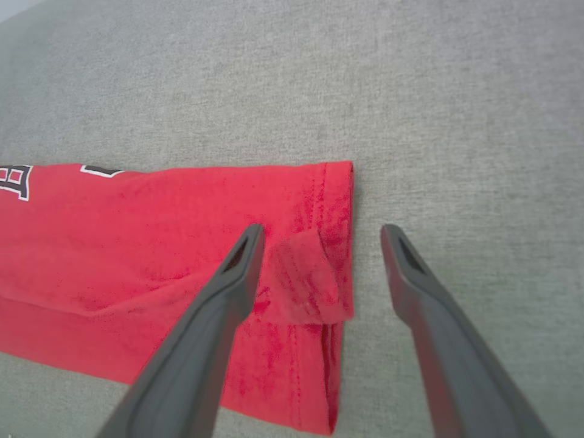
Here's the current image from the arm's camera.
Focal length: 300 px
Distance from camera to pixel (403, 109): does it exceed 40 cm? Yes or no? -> No.
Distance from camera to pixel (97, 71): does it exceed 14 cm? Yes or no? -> Yes.
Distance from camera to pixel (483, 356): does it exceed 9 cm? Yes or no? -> No.
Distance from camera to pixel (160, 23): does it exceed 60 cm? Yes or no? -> No.
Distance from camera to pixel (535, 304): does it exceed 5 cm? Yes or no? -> Yes.
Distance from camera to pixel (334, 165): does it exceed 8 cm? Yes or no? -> Yes.
